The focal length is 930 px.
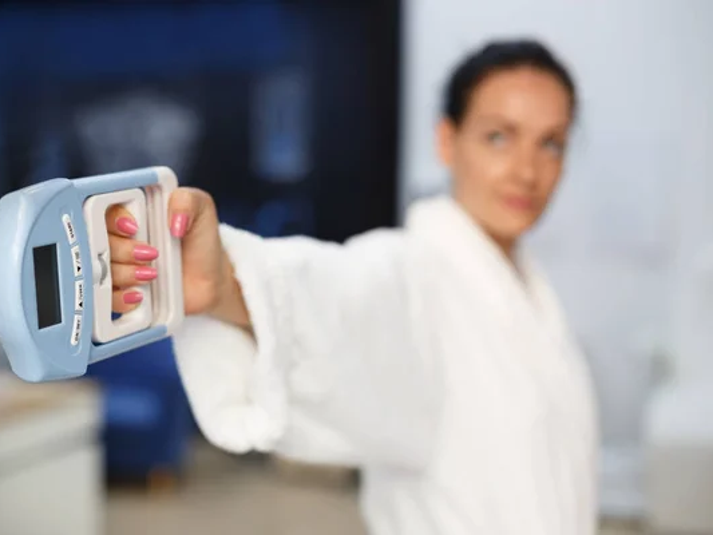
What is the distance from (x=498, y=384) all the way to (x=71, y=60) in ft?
5.13

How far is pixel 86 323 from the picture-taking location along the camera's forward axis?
13.3 inches

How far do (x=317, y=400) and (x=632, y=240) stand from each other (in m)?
0.97

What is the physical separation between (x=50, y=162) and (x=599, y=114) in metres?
1.17

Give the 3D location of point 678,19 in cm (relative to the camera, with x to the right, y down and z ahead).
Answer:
(34, -27, 100)

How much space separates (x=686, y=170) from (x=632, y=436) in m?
0.37

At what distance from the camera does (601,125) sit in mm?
1194

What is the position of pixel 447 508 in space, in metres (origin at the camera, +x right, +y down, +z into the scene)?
(0.05, 0.14, 0.56)

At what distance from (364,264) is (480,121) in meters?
0.19

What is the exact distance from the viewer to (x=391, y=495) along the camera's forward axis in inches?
22.9

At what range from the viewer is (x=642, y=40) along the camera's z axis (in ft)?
3.49

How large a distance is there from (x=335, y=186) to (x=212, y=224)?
1376mm

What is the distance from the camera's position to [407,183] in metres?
1.56

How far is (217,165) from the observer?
1843 millimetres

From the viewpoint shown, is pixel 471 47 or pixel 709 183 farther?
pixel 709 183

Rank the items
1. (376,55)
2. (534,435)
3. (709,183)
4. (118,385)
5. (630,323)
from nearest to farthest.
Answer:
(534,435)
(709,183)
(630,323)
(376,55)
(118,385)

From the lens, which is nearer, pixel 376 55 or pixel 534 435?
pixel 534 435

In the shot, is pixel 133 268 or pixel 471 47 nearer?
pixel 133 268

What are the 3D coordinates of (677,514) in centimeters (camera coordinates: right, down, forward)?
(38, 30, 112)

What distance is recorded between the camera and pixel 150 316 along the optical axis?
370mm

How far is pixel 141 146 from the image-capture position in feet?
6.27

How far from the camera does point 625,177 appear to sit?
1332 mm

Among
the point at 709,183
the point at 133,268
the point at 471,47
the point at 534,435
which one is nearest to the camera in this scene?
the point at 133,268
